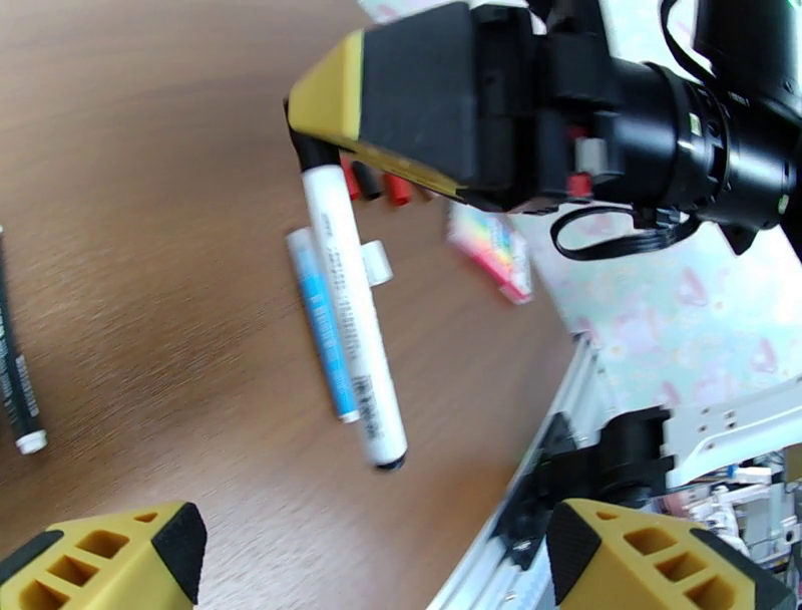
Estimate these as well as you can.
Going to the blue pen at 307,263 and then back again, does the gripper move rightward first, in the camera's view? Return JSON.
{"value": "no"}
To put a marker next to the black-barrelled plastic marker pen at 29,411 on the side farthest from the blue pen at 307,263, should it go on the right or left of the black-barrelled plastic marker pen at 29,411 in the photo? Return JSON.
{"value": "left"}
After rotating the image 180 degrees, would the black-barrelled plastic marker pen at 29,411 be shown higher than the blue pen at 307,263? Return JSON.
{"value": "yes"}
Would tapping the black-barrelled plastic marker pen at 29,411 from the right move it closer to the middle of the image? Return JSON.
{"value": "no"}
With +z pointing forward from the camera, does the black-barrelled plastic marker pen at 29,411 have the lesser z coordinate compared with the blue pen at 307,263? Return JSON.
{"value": "yes"}
